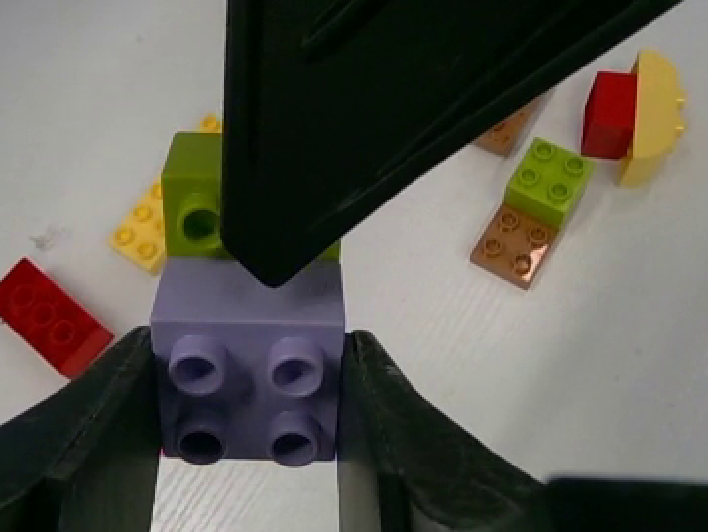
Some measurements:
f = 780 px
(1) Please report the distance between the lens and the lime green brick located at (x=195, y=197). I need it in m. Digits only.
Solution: 0.130
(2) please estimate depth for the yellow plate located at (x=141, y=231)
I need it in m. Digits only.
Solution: 0.410
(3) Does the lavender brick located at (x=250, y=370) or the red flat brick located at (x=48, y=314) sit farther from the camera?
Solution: red flat brick
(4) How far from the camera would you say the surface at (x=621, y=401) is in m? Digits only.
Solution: 0.370
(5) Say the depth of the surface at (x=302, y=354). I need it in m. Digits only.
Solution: 0.121
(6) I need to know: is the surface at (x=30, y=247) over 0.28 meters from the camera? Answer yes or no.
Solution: Yes.
